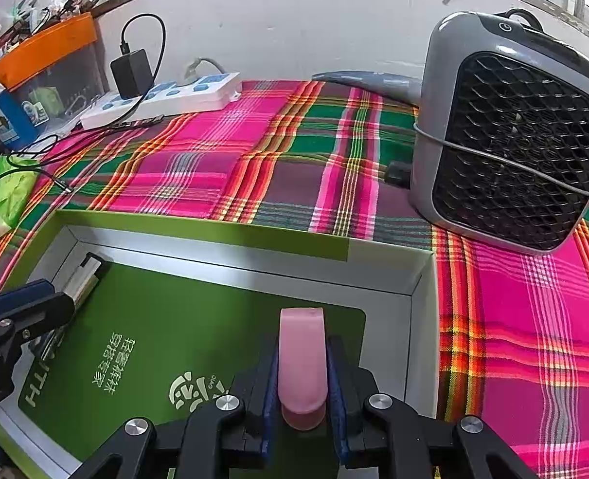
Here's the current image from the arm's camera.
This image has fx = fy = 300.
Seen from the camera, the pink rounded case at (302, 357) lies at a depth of 0.102 metres.
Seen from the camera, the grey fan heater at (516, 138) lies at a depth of 0.107 metres.
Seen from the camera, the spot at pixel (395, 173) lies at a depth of 0.206 metres.
